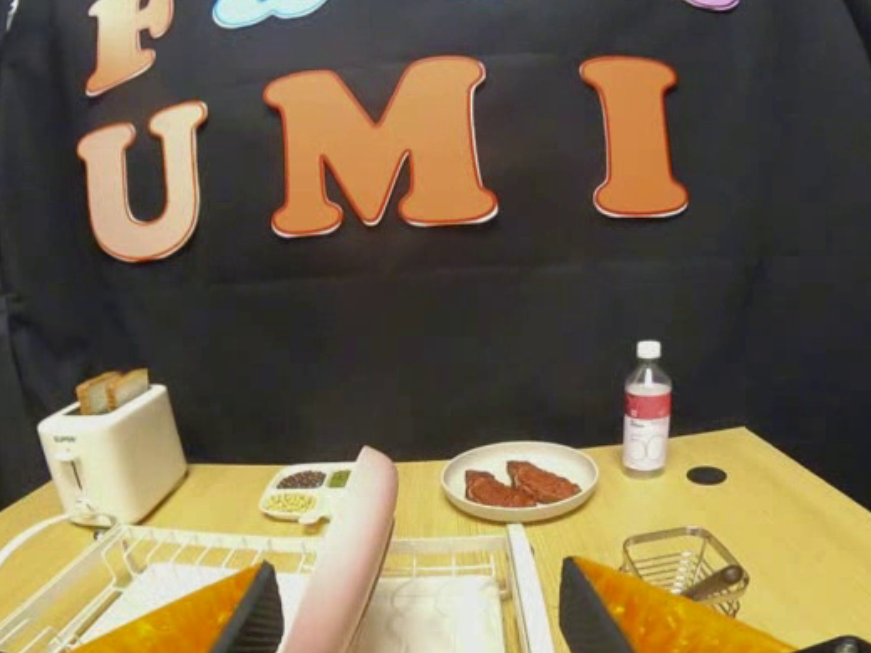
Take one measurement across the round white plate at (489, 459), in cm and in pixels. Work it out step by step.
True size: about 20.1 cm
Edges: (441, 482), (597, 482)
Size in the image = 597 - 441 = 156 px
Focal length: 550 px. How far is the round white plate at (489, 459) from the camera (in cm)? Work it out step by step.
Depth = focal length * true size / size in the image = 550 * 20.1 / 156 = 70.9 cm
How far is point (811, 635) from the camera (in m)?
0.29
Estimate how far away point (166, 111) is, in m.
0.82
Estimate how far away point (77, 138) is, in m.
0.84
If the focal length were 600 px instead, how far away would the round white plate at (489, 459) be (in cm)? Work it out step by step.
Depth = focal length * true size / size in the image = 600 * 20.1 / 156 = 77.3 cm
